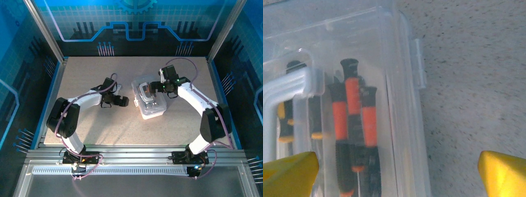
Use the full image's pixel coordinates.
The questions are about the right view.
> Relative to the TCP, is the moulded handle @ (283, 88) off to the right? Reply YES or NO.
NO
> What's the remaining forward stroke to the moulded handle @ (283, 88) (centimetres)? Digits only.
4.3
